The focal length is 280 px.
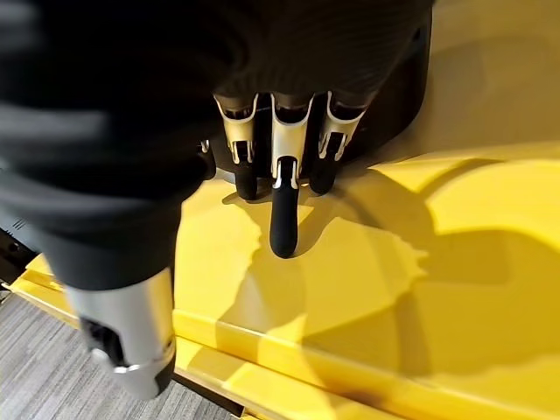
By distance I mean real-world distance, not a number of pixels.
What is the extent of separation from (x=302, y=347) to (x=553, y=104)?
17.8cm

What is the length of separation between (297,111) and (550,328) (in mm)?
111

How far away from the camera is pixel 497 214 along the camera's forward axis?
11.5cm

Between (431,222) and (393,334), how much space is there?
5.7 centimetres

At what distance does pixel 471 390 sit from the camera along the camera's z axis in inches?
3.06

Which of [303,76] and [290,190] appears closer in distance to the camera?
[303,76]

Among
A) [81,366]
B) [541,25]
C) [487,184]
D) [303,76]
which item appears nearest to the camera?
[303,76]

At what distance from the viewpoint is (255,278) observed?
137 mm

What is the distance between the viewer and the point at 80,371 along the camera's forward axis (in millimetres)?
1005

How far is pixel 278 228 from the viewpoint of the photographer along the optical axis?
0.134 metres

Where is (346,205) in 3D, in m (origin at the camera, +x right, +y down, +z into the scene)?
(0.044, -0.010, 0.151)

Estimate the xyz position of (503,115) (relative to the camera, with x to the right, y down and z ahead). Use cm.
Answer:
(12.8, -5.9, 14.9)

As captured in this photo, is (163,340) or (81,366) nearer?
(163,340)

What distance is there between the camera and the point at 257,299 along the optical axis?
128mm

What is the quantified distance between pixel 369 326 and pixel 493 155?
10.8 centimetres

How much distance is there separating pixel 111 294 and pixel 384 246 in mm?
109

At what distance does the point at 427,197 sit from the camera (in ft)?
0.443

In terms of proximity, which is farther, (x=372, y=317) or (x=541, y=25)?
(x=541, y=25)

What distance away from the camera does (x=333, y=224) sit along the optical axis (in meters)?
0.145

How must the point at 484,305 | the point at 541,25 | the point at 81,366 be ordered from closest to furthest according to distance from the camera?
the point at 484,305
the point at 541,25
the point at 81,366

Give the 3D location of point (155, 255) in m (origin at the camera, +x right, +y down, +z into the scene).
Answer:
(-0.024, 0.007, 0.061)

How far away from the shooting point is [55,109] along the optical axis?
1.62 inches

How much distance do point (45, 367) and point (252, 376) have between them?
1366 mm
